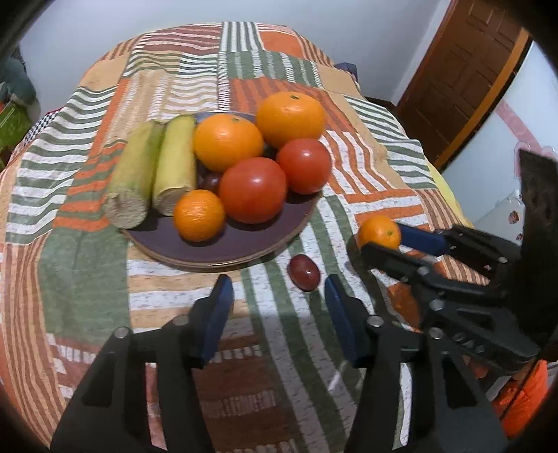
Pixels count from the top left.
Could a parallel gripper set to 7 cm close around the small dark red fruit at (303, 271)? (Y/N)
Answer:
Y
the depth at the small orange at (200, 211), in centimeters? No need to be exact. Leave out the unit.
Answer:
13
